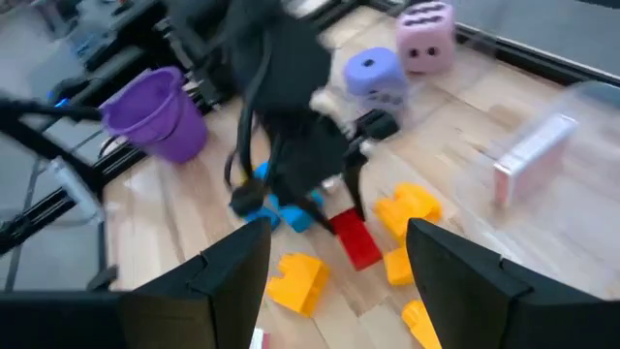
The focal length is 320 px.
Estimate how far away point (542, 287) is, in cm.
6.1
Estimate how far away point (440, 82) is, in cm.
50.3
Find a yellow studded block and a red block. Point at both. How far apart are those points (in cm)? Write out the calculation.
Yellow studded block: at (294, 290), depth ≈ 36.5 cm
Red block: at (352, 232), depth ≈ 34.4 cm
Offset in the image plane ≈ 9.6 cm
Depth offset = 36.5 − 34.4 = 2.1 cm
Total distance = √(offset in the image plane² + depth offset²) = √(9.6² + 2.1²) = 9.8 cm
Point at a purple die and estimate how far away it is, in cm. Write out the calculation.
Pixel: (375, 79)
Edge pixels: (345, 79), (406, 79)
Apparent size = 406 − 345 = 61 px
True size ≈ 8.8 cm
Depth = focal length × true size / apparent size = 320 × 8.8 / 61 = 46.2 cm
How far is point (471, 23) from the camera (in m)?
0.511
